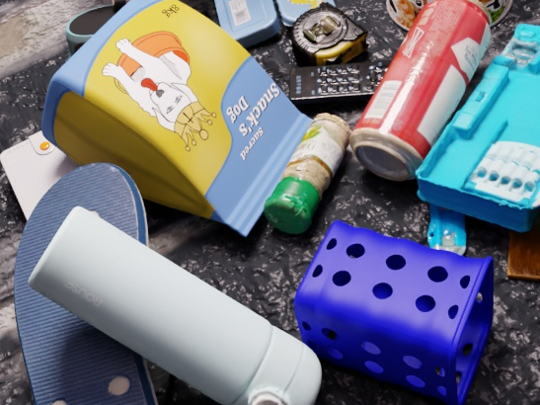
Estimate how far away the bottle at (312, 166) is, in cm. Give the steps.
Edges: (337, 115), (279, 230)
Real size ≈ 11.0 cm
Size in pixels = sqrt((337 - 279)^2 + (230 - 115)^2) = 129 px
Focal length ≈ 910 px
Depth = focal length * real size / size in pixels = 910 * 11.0 / 129 = 77.6 cm
